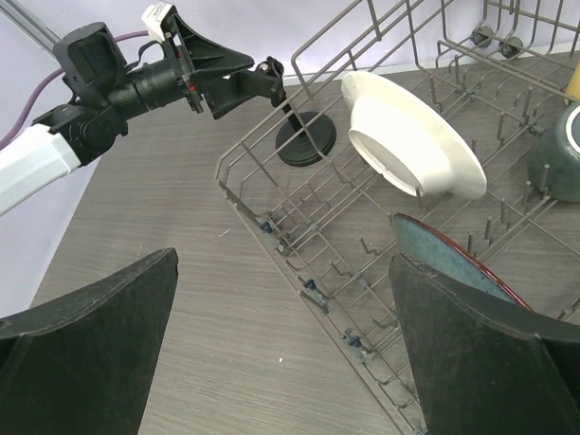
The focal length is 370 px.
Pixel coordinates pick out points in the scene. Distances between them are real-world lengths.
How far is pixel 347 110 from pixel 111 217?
534mm

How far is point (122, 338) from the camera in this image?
0.101 meters

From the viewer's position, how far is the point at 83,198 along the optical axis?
85.0 cm

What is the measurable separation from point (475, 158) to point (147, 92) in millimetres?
391

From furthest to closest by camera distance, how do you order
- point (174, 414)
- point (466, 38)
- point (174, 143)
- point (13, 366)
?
point (174, 143)
point (466, 38)
point (174, 414)
point (13, 366)

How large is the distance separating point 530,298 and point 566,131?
0.192 meters

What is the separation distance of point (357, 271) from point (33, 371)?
0.483 metres

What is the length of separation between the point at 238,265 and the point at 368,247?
21.3 centimetres

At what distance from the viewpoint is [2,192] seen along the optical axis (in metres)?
0.401

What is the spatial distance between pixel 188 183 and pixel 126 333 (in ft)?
2.171

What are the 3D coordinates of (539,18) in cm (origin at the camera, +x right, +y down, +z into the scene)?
(34.8, -27.8, 51.1)

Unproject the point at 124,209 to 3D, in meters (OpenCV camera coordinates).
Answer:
(-0.348, -0.016, 0.778)

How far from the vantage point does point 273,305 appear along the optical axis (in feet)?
1.822

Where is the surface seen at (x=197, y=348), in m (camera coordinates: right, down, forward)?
(-0.143, 0.202, 0.572)

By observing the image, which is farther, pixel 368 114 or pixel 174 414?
pixel 174 414

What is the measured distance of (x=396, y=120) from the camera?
1.208 ft

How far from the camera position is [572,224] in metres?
0.447

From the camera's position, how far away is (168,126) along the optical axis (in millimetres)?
844

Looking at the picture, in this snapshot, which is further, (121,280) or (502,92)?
(502,92)

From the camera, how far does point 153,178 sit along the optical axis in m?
0.785

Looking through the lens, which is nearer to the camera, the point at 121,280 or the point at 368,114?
the point at 121,280

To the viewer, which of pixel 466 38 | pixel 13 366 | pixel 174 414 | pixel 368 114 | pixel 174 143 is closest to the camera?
pixel 13 366

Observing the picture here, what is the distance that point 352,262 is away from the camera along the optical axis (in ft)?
1.765
